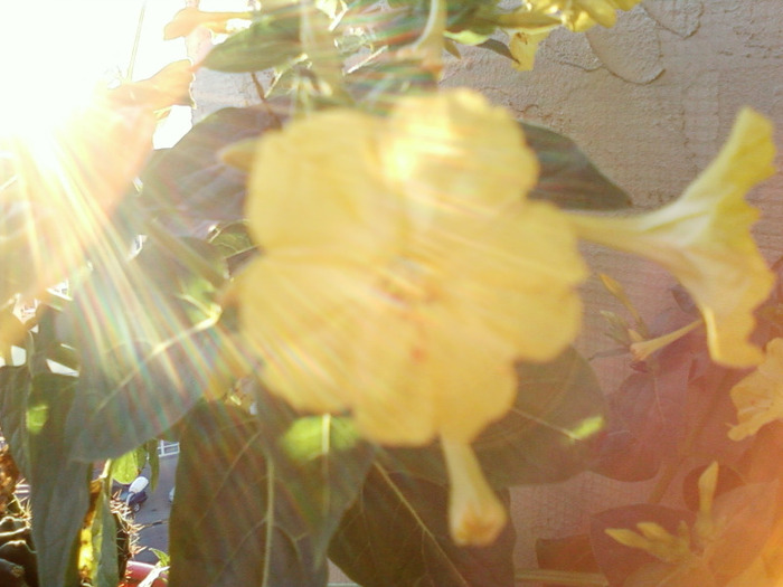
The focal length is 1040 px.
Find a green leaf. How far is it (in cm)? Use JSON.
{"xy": [144, 346], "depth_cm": 12.6}
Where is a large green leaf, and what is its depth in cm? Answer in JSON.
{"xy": [531, 429], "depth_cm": 13.1}
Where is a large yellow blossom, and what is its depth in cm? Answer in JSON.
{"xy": [409, 275], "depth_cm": 8.9}
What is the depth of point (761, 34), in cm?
19.3
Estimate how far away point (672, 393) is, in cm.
16.8
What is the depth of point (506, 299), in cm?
9.0
